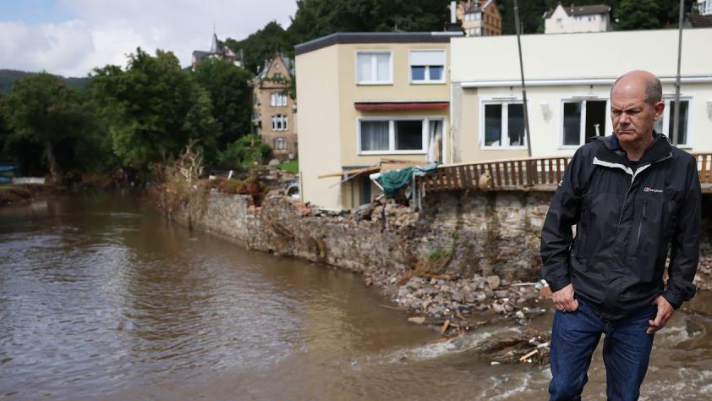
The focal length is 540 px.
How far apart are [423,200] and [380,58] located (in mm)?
6860

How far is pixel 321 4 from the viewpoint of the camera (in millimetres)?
47093

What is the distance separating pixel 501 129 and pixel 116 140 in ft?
95.3

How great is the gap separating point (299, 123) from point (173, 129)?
2043 cm

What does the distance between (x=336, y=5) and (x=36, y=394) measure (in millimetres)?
41235

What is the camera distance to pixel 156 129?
37.2m

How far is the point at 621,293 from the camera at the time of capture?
3084 millimetres

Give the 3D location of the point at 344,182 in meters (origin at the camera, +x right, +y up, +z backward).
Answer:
(-0.43, 0.69, -20.48)

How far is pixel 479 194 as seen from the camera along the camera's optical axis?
1508 centimetres

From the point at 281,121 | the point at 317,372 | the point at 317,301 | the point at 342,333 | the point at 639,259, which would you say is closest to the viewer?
the point at 639,259

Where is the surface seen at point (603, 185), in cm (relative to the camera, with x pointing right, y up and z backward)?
(145, 9, -319)

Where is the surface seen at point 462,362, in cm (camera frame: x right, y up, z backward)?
(208, -316, -1053)

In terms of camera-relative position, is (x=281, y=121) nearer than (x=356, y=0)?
No

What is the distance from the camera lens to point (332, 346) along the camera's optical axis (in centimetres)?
1201

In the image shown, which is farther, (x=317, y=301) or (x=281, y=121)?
(x=281, y=121)

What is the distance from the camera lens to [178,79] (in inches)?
1626

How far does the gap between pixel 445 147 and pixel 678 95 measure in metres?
7.48

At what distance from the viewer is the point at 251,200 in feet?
75.5

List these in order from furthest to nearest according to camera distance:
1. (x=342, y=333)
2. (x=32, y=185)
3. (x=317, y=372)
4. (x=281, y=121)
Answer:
(x=281, y=121) > (x=32, y=185) > (x=342, y=333) > (x=317, y=372)

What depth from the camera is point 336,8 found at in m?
45.9

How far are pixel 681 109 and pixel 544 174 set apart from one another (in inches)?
293

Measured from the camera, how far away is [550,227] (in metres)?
3.32
